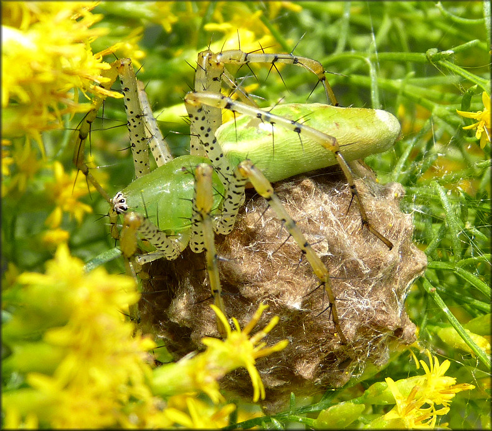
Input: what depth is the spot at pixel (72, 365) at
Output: 3.7 cm.
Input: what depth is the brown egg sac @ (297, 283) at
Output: 5.0 cm.
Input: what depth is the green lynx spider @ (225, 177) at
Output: 5.3 cm.
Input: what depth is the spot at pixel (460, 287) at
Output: 5.5 cm.
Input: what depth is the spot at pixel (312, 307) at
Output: 5.0 cm.
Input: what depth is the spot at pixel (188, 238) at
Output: 5.3 cm.
